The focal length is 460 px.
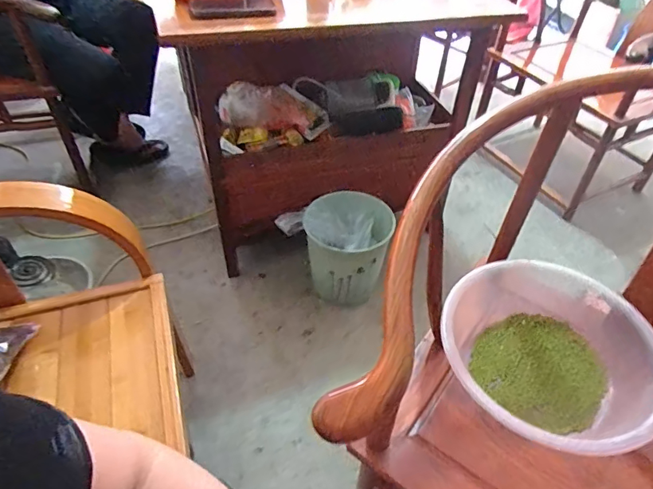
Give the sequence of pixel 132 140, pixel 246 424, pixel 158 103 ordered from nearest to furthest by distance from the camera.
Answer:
pixel 246 424, pixel 132 140, pixel 158 103

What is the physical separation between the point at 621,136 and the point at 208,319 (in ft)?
4.280

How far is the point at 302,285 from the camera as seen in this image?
1287 millimetres

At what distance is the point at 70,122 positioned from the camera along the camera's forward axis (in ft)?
5.446

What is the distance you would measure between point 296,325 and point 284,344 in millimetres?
63

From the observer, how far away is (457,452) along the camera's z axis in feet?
1.994

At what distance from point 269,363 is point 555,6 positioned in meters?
2.397

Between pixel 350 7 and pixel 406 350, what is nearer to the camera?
pixel 406 350

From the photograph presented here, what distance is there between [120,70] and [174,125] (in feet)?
1.278

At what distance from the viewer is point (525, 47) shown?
1615 millimetres

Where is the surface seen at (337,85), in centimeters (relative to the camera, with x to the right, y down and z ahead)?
(3.3, -44.0, 127.0)

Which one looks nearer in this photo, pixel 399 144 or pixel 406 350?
pixel 406 350

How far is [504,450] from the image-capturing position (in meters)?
0.610

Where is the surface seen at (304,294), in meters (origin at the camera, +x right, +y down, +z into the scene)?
(-0.061, 0.139, 1.276)

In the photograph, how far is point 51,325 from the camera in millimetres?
804

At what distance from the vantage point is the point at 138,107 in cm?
171.4

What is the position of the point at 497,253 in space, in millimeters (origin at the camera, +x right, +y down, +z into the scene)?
(290, 16, 765)

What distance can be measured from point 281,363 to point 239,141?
563 mm

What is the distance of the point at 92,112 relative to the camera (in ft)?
5.461

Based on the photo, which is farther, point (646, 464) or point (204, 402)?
point (204, 402)

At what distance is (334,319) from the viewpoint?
120.1 centimetres

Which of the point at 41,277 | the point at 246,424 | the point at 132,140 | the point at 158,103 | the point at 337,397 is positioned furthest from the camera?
the point at 158,103

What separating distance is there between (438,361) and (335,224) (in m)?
0.568
